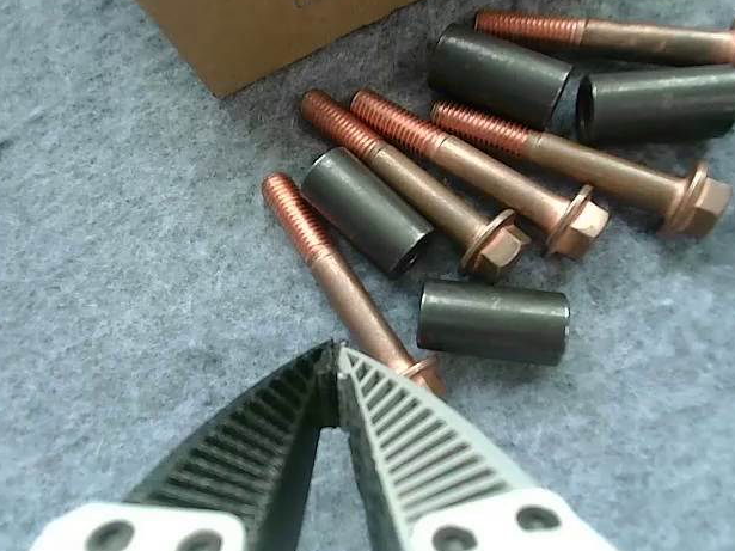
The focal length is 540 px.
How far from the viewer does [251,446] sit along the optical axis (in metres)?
0.09

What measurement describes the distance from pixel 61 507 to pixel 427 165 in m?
0.14

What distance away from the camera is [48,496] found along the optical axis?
14.9cm

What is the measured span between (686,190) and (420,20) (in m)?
0.09

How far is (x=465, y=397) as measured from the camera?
0.451ft

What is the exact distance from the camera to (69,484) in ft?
0.49

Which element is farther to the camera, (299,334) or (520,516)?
(299,334)

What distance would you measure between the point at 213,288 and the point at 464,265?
71 mm

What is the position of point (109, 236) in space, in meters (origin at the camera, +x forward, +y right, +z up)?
(0.161, -0.076, 0.012)

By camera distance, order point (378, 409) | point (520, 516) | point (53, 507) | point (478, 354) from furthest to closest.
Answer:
point (53, 507), point (478, 354), point (378, 409), point (520, 516)

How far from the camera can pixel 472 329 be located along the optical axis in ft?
0.41

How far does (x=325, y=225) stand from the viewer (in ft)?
0.49

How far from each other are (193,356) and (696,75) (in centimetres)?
14.6

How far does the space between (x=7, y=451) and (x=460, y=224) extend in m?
0.14

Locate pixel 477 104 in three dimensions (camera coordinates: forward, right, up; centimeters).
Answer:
(14.4, 2.9, 4.6)

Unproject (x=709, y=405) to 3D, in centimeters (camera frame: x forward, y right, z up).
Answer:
(12.9, 8.2, -3.1)

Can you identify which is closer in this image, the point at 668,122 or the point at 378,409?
the point at 378,409

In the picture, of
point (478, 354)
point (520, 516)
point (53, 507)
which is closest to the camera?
point (520, 516)

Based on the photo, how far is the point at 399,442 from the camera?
3.65 inches

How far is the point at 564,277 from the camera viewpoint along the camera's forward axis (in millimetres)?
139

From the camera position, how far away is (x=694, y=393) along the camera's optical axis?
0.13 metres

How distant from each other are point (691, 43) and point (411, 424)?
0.12m
